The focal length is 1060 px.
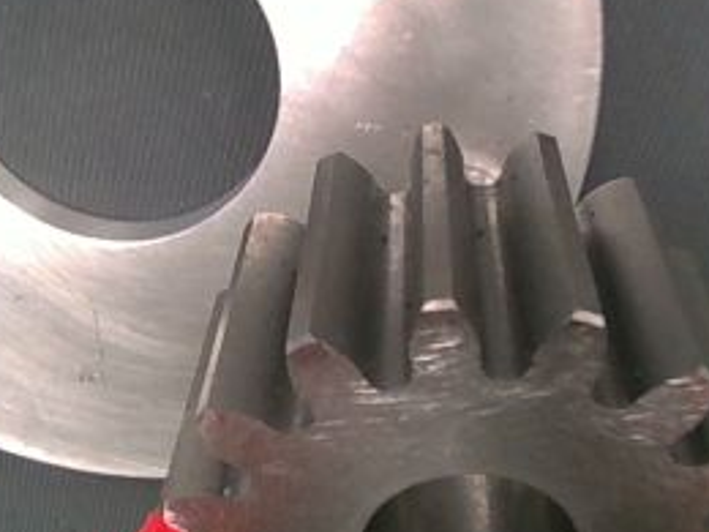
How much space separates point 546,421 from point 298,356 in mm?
16

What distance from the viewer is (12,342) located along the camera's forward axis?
0.161 metres

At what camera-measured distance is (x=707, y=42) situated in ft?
0.455

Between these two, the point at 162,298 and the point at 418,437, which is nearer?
the point at 418,437

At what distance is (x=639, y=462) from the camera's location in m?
0.067

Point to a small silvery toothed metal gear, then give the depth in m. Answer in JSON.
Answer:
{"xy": [470, 443], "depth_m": 0.067}

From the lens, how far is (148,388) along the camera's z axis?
0.533ft

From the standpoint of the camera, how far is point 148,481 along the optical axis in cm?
18.1

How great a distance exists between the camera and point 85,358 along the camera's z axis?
0.162 m

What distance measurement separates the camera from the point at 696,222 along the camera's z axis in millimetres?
151

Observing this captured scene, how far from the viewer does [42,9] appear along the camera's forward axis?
14.4 cm

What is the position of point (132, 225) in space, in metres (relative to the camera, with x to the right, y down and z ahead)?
(-0.033, -0.006, 0.155)

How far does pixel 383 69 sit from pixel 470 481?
0.069m

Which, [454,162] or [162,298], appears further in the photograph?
[162,298]

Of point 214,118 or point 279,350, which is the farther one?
point 214,118

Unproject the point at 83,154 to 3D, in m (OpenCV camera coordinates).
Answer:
(-0.039, -0.016, 0.152)

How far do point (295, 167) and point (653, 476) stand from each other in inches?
3.39

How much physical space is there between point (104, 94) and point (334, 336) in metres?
0.094
